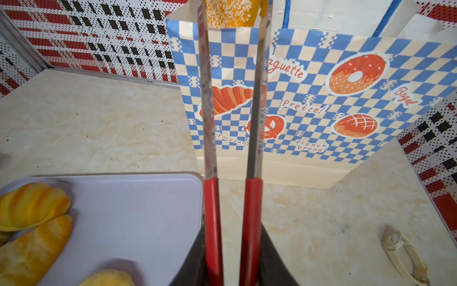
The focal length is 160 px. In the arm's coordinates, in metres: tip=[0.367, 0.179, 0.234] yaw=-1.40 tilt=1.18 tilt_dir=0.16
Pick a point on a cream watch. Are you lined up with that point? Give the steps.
Cream watch: at (400, 253)
Spot straight below the gripper: (225, 266)
Gap right in the image ≈ 0.299 m
Gap up in the image ≈ 0.014 m
Image right, in the arm's axes = (cos(yaw), sin(yaw)) = (cos(-1.40), sin(-1.40)) = (0.170, -0.985)
Image up, in the arm's axes = (-sin(yaw), cos(yaw)) = (0.985, 0.170)
Move = gap right * image right + gap up * image up = 0.299 * (0.170, -0.985) + 0.014 * (0.985, 0.170) = (0.065, -0.292) m
Target = tip + move = (0.367, 0.179) + (0.065, -0.292) = (0.432, -0.113) m
Distance to move = sqrt(0.065^2 + (-0.292)^2) = 0.299 m
Lined up (within 0.02 m)? 0.299 >= 0.02, so no
